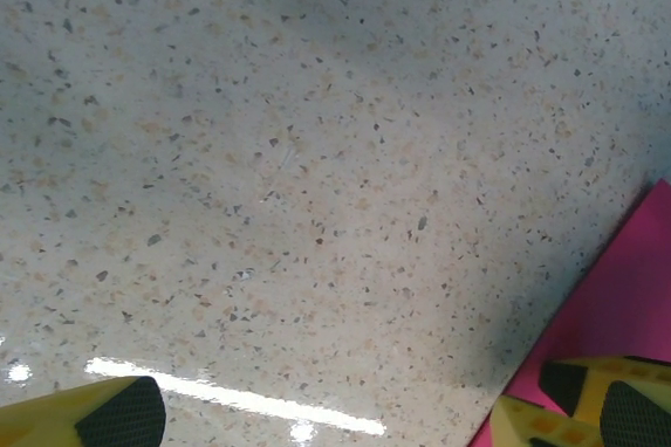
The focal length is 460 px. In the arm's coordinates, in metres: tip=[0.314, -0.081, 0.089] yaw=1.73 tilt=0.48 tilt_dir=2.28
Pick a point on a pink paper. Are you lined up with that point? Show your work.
Pink paper: pixel (632, 293)
Spot straight below the gripper: (293, 282)
Gap right in the image ≈ 0.174 m
Gap up in the image ≈ -0.029 m
Image right, in the arm's axes = (cos(yaw), sin(yaw)) = (cos(1.73), sin(1.73)) = (-0.159, 0.987)
Image up, in the arm's axes = (-sin(yaw), cos(yaw)) = (-0.987, -0.159)
Move = gap right · image right + gap up · image up = 0.174 · (-0.159, 0.987) + (-0.029) · (-0.987, -0.159) = (0.001, 0.176) m
Goal = tip + move = (0.314, -0.081) + (0.001, 0.176) = (0.315, 0.095) m
Length of the move = √(0.001² + 0.176²) = 0.176 m
Lined up (within 0.02 m)? 0.176 ≥ 0.02, so no
